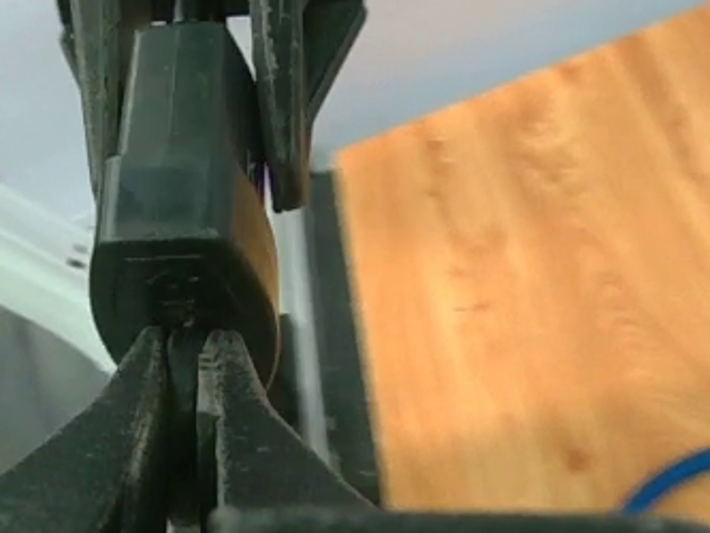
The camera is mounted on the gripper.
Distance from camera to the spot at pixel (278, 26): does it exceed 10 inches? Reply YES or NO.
NO.
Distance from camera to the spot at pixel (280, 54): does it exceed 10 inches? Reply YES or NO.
NO.
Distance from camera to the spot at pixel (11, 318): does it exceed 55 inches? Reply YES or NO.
NO.
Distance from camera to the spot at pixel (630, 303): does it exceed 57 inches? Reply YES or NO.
NO.
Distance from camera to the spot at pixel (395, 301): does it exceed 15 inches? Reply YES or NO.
YES.
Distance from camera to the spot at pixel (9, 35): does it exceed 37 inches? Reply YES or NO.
NO.
